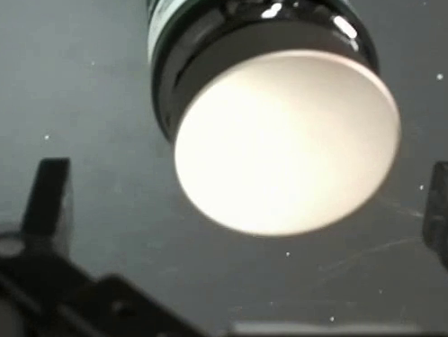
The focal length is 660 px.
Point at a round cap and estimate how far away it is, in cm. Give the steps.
Position in the image: (289, 126)
Edge pixels: (174, 142), (398, 142)
Size in the image = 398 - 174 = 224 px
Actual size ~ 5.8 cm
Distance = focal length * actual size / size in the image = 660 * 5.8 / 224 = 17.1 cm
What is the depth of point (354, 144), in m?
0.17
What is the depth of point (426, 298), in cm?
35.6
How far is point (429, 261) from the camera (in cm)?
34.2
